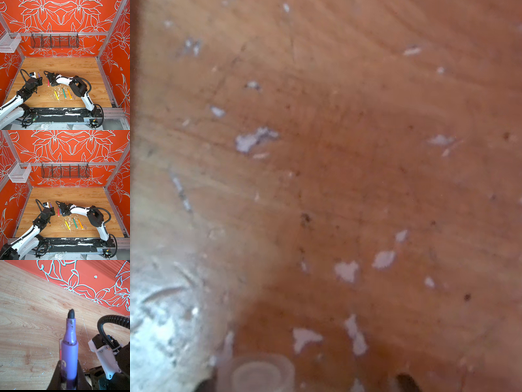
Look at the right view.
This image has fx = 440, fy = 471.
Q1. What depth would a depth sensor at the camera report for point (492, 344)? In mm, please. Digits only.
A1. 101

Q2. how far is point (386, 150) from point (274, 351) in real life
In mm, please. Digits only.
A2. 48

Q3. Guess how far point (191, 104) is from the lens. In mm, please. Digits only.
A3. 88

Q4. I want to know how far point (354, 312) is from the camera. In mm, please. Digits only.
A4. 99

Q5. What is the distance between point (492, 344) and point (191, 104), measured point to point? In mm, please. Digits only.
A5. 81

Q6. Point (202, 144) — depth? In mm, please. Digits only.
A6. 90

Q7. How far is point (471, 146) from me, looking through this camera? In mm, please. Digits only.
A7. 92

